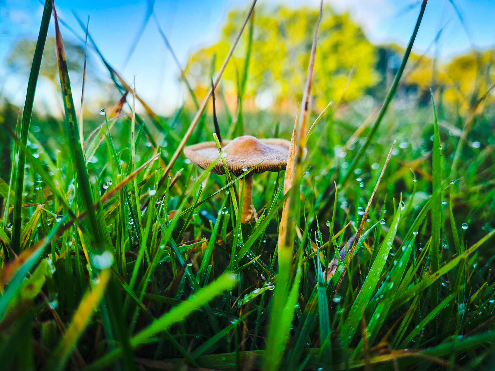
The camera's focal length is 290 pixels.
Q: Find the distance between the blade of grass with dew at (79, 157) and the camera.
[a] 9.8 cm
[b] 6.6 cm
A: b
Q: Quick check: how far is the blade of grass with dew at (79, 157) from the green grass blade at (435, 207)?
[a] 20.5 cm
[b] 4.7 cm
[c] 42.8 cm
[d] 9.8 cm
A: d
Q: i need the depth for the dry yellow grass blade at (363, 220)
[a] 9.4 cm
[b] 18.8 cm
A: a
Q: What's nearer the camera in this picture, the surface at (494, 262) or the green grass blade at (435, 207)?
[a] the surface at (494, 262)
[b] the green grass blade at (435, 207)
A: b
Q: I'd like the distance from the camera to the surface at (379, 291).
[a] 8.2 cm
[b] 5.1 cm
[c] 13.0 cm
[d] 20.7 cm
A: a
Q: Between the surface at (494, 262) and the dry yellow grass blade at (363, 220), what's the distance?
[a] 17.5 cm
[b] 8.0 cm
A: b
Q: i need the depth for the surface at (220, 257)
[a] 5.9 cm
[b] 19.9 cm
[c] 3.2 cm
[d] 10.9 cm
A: d
